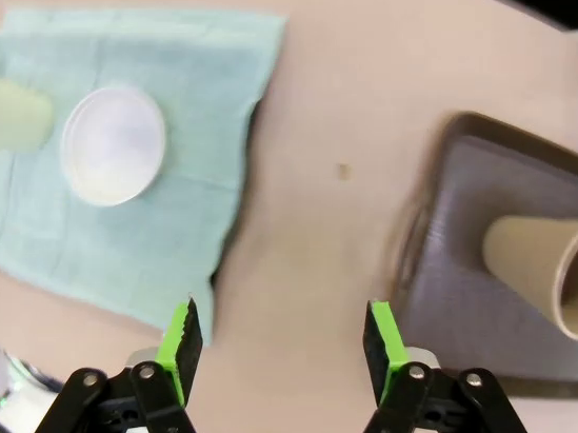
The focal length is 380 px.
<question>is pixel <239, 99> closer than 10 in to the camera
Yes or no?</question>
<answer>no</answer>
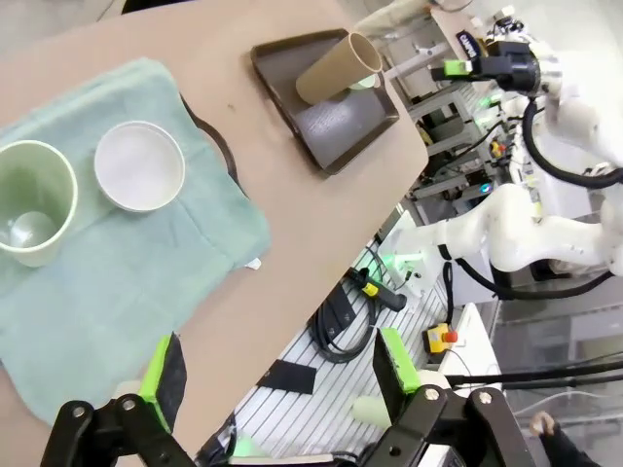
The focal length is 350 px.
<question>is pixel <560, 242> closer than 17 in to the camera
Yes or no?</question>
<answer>no</answer>
